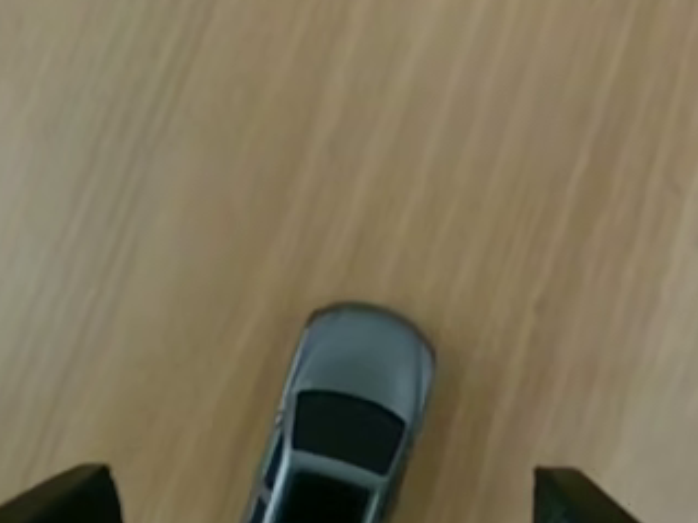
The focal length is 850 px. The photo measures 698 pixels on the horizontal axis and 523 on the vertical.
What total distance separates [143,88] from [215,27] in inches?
0.78

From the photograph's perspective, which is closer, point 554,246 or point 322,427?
point 322,427

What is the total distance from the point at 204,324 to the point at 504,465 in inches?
2.67

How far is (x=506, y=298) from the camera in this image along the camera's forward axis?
0.176 metres

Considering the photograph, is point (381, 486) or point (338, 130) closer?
point (381, 486)

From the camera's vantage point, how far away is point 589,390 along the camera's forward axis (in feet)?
0.569

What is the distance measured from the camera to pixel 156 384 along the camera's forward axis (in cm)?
17.5

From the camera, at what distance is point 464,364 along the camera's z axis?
17.4 centimetres

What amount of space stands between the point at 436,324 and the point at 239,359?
4.1 centimetres

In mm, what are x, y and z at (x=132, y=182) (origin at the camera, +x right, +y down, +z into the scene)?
(-44, -16, 179)

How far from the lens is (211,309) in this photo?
0.177m

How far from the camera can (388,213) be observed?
178 mm

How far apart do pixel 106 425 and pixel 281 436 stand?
0.040 meters

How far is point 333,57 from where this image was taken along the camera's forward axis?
181 mm

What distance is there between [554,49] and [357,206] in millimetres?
55

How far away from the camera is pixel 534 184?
17.8cm

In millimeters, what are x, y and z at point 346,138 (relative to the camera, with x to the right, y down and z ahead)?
(0, -26, 179)

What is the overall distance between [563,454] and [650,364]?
2.6cm

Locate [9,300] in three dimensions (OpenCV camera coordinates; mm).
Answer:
(-68, 8, 178)

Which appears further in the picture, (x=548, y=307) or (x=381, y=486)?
(x=548, y=307)

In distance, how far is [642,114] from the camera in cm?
17.9
